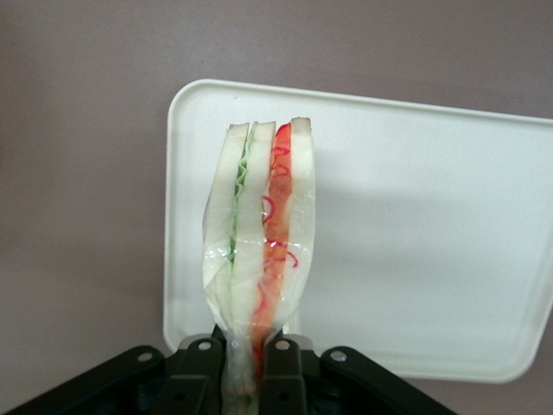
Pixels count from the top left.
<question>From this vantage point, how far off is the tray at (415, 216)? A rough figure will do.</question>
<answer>Around 0.31 meters.</answer>
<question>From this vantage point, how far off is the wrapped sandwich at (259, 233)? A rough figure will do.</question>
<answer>Around 0.15 meters.</answer>
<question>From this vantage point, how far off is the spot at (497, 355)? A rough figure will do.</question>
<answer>Around 0.35 meters.</answer>
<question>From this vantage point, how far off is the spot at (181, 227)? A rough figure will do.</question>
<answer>Around 0.31 meters.</answer>
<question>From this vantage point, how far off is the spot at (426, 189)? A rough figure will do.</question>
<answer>Around 0.31 meters.</answer>
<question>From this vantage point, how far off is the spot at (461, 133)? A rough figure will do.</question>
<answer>Around 0.29 meters.</answer>
